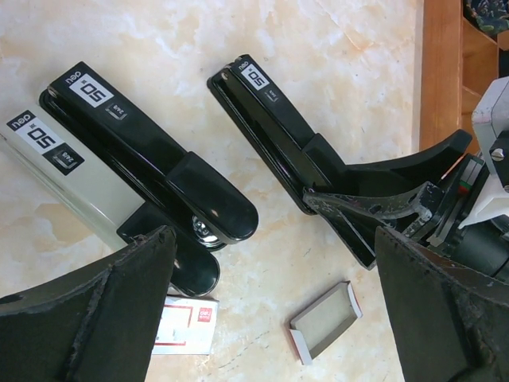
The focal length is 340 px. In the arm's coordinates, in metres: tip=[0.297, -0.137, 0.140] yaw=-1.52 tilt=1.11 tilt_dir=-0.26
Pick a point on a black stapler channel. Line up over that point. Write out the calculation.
Black stapler channel: pixel (200, 204)
Going straight down, the gripper lands at: (211, 237)
Gap right in the image ≈ -0.011 m
Gap up in the image ≈ 0.019 m
Image right, in the arm's axes = (cos(yaw), sin(yaw)) = (cos(-1.52), sin(-1.52)) = (0.051, -0.999)
Image up, in the arm's axes = (-sin(yaw), cos(yaw)) = (0.999, 0.051)
Move = gap right * image right + gap up * image up = -0.011 * (0.051, -0.999) + 0.019 * (0.999, 0.051) = (0.018, 0.012) m
Target = tip + move = (0.297, -0.137) + (0.018, 0.012) = (0.315, -0.125) m
Distance to move = sqrt(0.018^2 + 0.012^2) = 0.022 m
Lined up before moving (within 0.02 m)? 0.022 >= 0.02, so no
